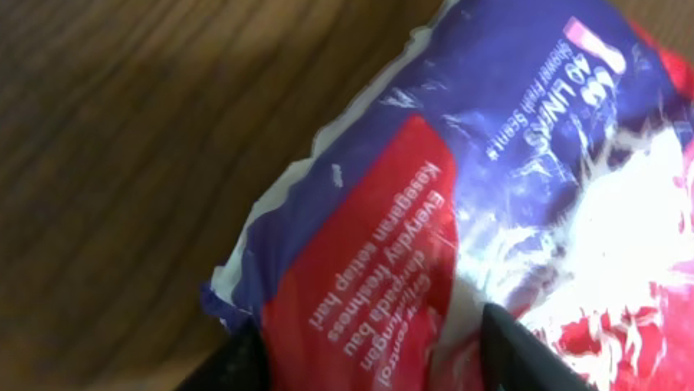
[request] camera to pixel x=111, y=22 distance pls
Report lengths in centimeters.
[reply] 14.6 cm.
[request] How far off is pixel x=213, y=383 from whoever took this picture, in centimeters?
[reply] 6.6 cm.
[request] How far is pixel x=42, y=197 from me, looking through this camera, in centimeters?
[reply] 13.4 cm.
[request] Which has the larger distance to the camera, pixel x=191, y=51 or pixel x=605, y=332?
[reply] Pixel x=191, y=51.
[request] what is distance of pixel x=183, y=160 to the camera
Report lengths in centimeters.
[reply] 14.2 cm.
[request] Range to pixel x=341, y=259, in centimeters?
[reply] 8.3 cm.
